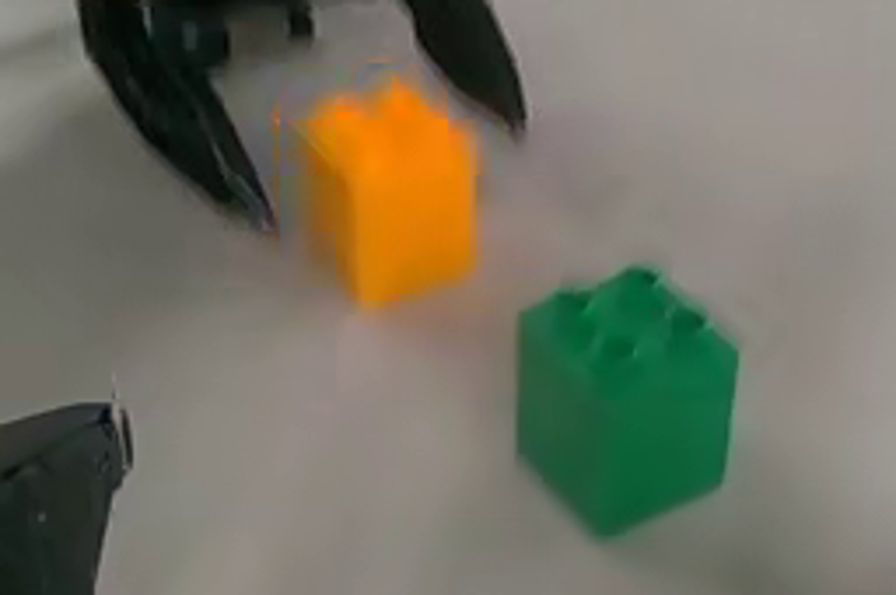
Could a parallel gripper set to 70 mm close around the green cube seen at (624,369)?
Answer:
Yes.
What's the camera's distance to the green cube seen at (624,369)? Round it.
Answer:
10 in.
